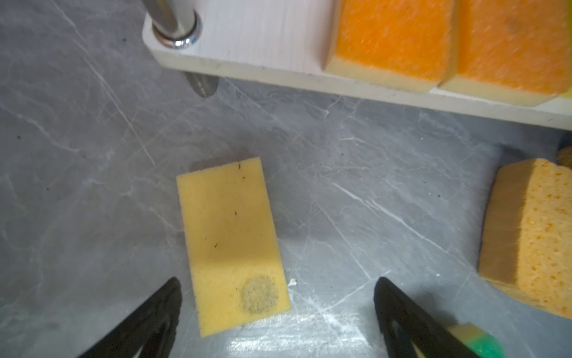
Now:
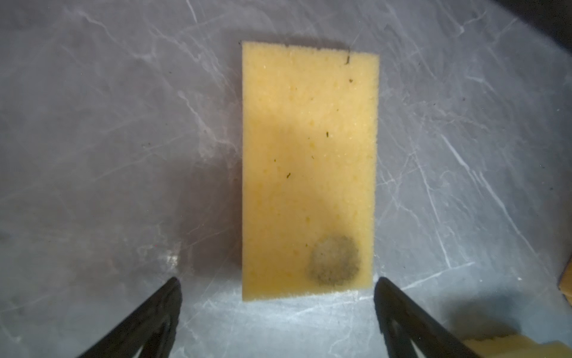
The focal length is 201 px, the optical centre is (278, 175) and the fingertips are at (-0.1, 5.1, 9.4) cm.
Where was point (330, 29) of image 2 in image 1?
[236, 141]
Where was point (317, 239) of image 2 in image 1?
[243, 282]
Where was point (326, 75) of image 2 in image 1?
[227, 179]
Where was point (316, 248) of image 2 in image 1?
[244, 289]
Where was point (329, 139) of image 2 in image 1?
[238, 215]
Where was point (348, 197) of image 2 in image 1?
[259, 249]
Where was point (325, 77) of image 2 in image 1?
[227, 180]
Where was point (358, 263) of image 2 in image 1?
[276, 293]
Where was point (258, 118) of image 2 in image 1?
[191, 216]
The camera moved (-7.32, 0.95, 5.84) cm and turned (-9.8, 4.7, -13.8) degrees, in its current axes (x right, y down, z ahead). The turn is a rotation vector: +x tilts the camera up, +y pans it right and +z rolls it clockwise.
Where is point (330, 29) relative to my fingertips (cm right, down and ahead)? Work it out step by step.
Same point in image 1: (236, 141)
Lens distortion: small
Without the rotation = (236, 141) rotated by (9.8, -4.7, 13.8) degrees = (230, 91)
Shift in x = 230 − 330 = -100 px
Pixels from centre = 230 − 278 = -48 px
Depth = (focal length × move right − pixels from centre × move ahead) ÷ shift = (201 × (-7.32) − (-48) × 5.84) ÷ (-100) = (-1471.32 − (-280.32)) ÷ (-100) = -1191 ÷ (-100) = 11.9 cm
Right of the camera ≈ 3.1 cm
Down from the camera ≈ -8.1 cm
Offset = (right, down, depth) − fingertips = (3.1, -8.1, 11.9) − (-0.1, 5.1, 9.4) = (3.2, -13.2, 2.5) cm
Between the fingers? no
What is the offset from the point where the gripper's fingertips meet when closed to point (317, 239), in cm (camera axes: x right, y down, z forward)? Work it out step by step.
Same point in image 1: (243, 282)
Lens distortion: small
Without the rotation = (243, 282) rotated by (9.8, -4.7, 13.8) degrees = (209, 231)
Shift in x = 209 − 317 = -108 px
Pixels from centre = 209 − 278 = -69 px
Depth = (focal length × move right − pixels from centre × move ahead) ÷ shift = (201 × (-7.32) − (-69) × 5.84) ÷ (-108) = (-1471.32 − (-402.96)) ÷ (-108) = -1068.36 ÷ (-108) = 9.9 cm
Right of the camera ≈ 1.9 cm
Down from the camera ≈ 3.0 cm
Offset = (right, down, depth) − fingertips = (1.9, 3.0, 9.9) − (-0.1, 5.1, 9.4) = (2.0, -2.1, 0.5) cm
Between the fingers? maybe
